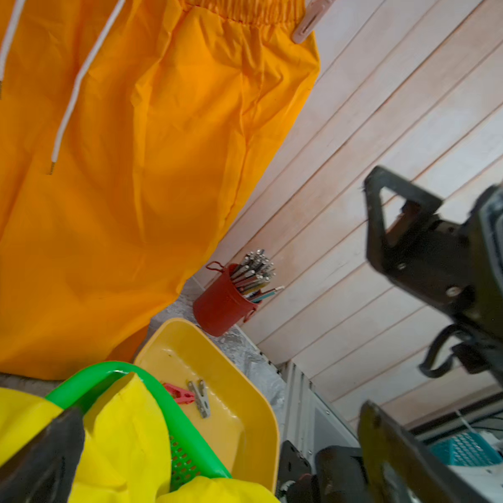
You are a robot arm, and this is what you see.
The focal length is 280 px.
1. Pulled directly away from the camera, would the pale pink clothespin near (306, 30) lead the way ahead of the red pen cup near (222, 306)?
No.
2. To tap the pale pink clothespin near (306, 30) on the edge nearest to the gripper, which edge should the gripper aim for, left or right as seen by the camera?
Left.
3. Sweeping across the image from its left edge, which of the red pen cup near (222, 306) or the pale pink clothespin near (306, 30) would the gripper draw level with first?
The red pen cup.
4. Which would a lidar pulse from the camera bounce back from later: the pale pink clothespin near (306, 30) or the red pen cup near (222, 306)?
The red pen cup.
